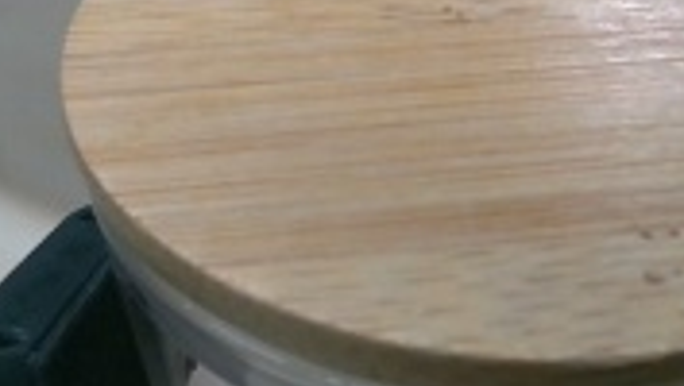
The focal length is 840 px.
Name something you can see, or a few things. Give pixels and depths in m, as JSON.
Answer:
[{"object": "round wooden lid", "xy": [508, 110], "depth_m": 0.065}]

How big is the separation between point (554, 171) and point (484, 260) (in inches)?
0.40

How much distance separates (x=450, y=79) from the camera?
0.068 m

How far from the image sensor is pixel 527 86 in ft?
0.220

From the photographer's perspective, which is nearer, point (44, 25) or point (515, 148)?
point (515, 148)

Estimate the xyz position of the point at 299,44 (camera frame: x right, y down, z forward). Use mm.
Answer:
(-4, -13, 71)

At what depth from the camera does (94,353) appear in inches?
3.06

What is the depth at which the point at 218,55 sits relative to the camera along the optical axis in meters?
0.070

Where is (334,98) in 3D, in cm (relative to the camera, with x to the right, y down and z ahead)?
(-0.1, -0.7, 6.6)

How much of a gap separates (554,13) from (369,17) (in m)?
0.017

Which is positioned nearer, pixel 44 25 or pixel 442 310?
pixel 442 310

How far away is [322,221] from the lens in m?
0.057

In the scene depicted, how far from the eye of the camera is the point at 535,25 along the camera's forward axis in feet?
0.240

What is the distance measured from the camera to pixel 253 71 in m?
0.069

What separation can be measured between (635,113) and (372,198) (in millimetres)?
23

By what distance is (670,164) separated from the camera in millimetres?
61

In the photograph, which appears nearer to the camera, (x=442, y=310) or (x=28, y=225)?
(x=442, y=310)
